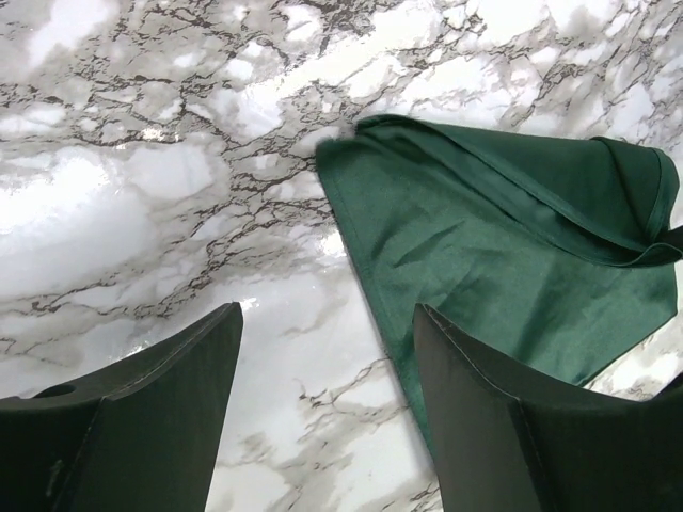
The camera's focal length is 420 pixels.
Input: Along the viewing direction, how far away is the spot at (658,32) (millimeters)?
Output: It's 283 millimeters away.
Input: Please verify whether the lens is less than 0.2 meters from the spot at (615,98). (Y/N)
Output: N
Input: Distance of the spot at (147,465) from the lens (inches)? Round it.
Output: 3 inches, roughly.
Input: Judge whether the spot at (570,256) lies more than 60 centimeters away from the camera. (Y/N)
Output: N
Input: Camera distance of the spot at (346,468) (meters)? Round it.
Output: Estimated at 0.25 meters.
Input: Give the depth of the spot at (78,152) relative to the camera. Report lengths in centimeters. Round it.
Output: Estimated at 16 centimeters.
